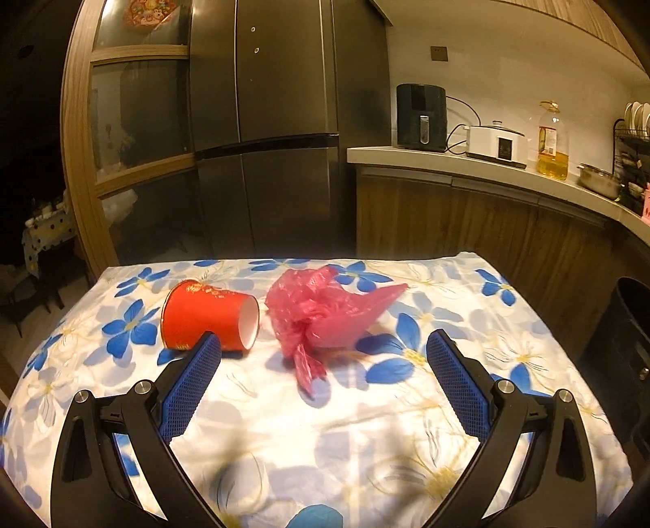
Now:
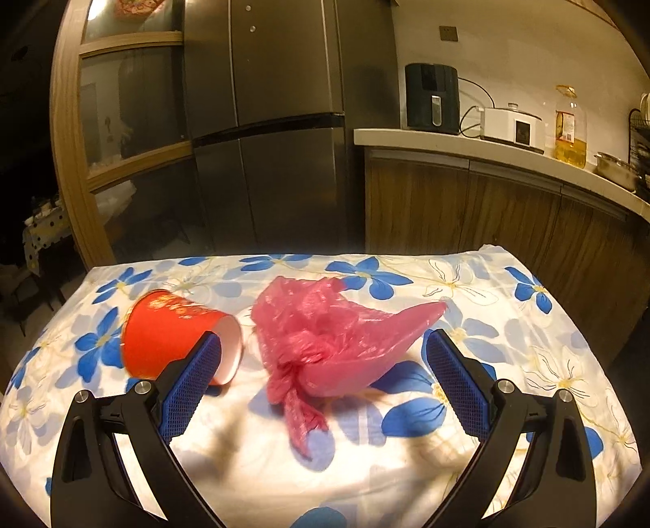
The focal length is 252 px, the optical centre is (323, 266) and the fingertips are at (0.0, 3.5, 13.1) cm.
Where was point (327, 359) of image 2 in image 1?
[325, 318]
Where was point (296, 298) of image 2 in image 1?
[304, 280]
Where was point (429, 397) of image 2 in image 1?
[401, 357]
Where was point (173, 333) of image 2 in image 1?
[209, 309]
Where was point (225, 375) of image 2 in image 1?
[247, 342]
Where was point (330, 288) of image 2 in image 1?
[328, 272]
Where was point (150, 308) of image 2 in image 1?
[188, 292]
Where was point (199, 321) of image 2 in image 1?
[230, 301]
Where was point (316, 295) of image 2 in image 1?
[318, 276]
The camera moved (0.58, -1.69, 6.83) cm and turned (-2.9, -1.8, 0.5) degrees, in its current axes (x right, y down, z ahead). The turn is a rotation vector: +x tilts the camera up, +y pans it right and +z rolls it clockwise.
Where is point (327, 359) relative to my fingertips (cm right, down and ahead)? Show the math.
Match in image 1: (325, 318)
Lens distortion: small
Without the rotation = (325, 318) rotated by (2.9, 1.8, -0.5) degrees = (333, 305)
Shift in y = 305 - 359 = -54 px
Pixels from centre = 305 - 266 = 39 px
Depth = (focal length * move down - pixels from centre * move ahead) / shift = (252 * (-1.69) - 39 * 6.83) / (-54) = (-425.88 - 266.37) / (-54) = -692.25 / (-54) = 12.8 cm
Right of the camera ≈ 0.2 cm
Down from the camera ≈ 5.0 cm
From the fingertips = (right, down, depth) - fingertips = (0.2, 5.0, 12.8) - (0.0, 3.5, 13.1) = (0.2, 1.5, -0.3) cm
Between the fingers? maybe
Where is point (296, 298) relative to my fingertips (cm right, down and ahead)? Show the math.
Match in image 1: (304, 280)
Lens distortion: small
Without the rotation = (304, 280) rotated by (2.9, 1.8, -0.5) degrees = (312, 267)
Shift in y = 267 - 298 = -31 px
Pixels from centre = 267 - 266 = 1 px
Depth = (focal length * move down - pixels from centre * move ahead) / shift = (252 * (-1.69) - 1 * 6.83) / (-31) = (-425.88 - 6.83) / (-31) = -432.71 / (-31) = 14.0 cm
Right of the camera = (x - centre x) * depth / focal length = (296 - 323) * 14.0 / 252 = -1.5 cm
Down from the camera = (y - centre y) * depth / focal length = (298 - 266) * 14.0 / 252 = 1.8 cm
From the fingertips = (right, down, depth) - fingertips = (-1.5, 1.8, 14.0) - (0.0, 3.5, 13.1) = (-1.5, -1.7, 0.9) cm
Between the fingers? maybe
